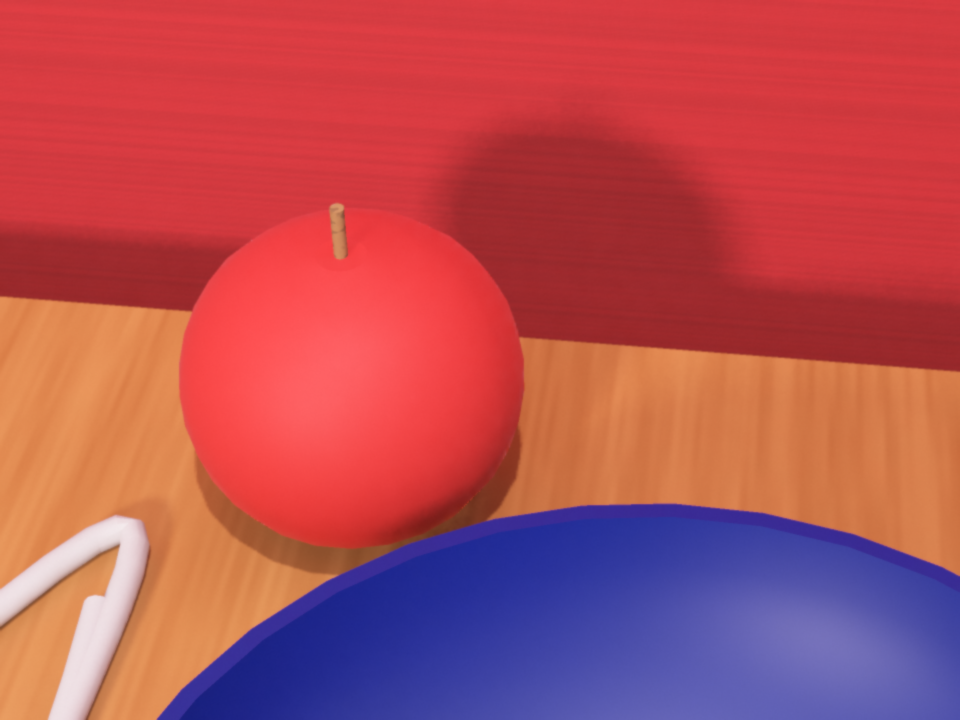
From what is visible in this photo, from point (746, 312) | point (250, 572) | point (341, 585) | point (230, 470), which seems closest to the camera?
point (341, 585)

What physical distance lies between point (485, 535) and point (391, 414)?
0.092 ft

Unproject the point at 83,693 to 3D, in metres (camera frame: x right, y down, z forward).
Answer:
(-0.068, 0.057, 0.322)

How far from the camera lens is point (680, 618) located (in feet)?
1.008

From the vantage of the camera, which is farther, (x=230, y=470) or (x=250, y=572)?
(x=250, y=572)

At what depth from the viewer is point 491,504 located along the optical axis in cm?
35.9

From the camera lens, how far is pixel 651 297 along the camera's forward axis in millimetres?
455

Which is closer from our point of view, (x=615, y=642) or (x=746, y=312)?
(x=615, y=642)

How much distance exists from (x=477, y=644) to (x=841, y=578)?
2.33 inches

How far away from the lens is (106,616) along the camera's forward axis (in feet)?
1.096

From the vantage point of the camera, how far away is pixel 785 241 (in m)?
0.438

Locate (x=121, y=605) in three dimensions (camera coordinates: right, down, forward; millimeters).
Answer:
(-64, 44, 337)

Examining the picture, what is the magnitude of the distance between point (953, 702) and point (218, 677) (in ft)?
0.373

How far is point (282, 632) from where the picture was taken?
0.288 meters

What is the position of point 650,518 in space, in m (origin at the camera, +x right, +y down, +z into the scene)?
(0.027, 0.026, 0.303)

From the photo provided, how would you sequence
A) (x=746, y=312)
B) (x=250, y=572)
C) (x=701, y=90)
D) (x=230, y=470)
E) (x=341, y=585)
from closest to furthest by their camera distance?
1. (x=341, y=585)
2. (x=230, y=470)
3. (x=250, y=572)
4. (x=701, y=90)
5. (x=746, y=312)

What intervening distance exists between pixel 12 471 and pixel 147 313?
0.051 m

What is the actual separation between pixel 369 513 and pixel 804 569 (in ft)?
0.245

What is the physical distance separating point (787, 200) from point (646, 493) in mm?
101

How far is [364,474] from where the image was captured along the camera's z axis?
1.042 ft

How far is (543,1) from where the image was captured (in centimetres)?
40.4

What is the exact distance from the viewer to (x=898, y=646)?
0.297m

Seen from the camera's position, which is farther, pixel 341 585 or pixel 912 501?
pixel 912 501
